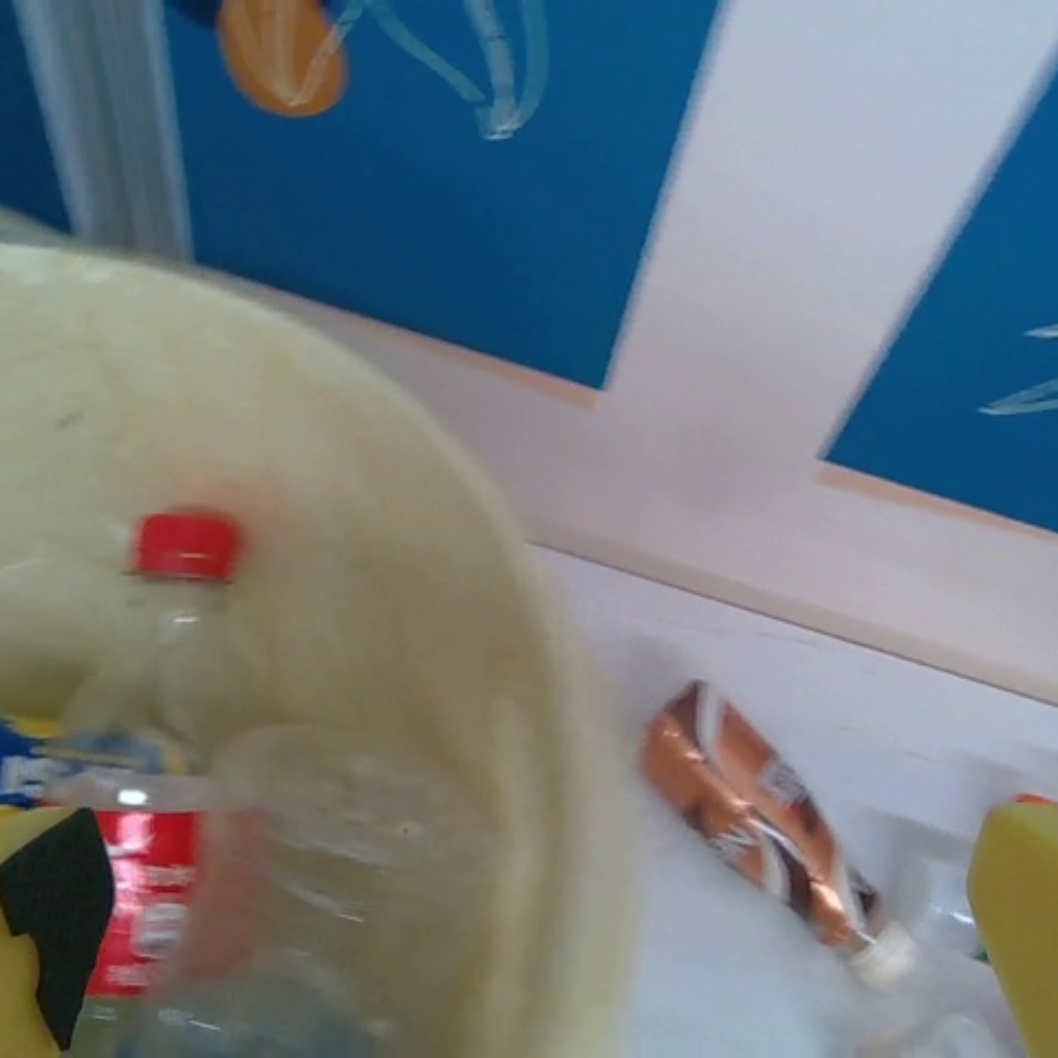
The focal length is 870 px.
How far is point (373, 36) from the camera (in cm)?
37.8
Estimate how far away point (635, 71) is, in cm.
36.0
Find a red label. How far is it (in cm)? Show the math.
Position in the image: (153, 847)
Edges: (141, 992), (148, 811)
Size in the image = sqrt((148 - 141)**2 + (992 - 811)**2) = 181 px
Real size ~ 4.3 cm
Depth = focal length * real size / size in the image = 870 * 4.3 / 181 = 20.7 cm
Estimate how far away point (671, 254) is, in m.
0.415
